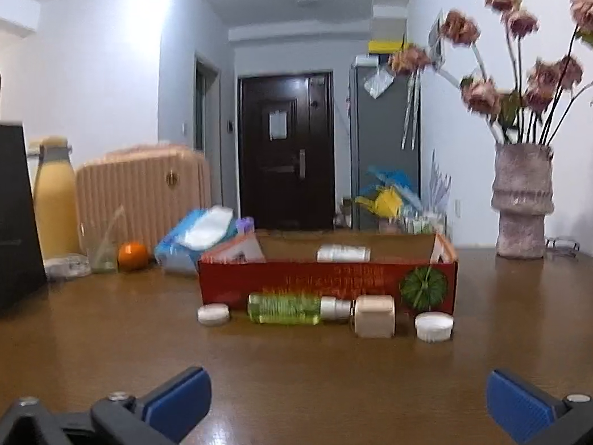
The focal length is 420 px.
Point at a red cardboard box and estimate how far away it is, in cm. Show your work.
Position in the image: (414, 270)
Endpoints: (198, 267), (456, 273)
Span in the image = √((456 - 198)² + (273 - 267)²) = 258 px
Physical span ≈ 32.1 cm
Depth = focal length × physical span / span in the image = 420 × 32.1 / 258 = 52.3 cm
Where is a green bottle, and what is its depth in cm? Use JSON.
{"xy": [265, 308], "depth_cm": 48.9}
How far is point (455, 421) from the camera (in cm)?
29.2
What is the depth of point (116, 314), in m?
0.52
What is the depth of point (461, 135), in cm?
205.8
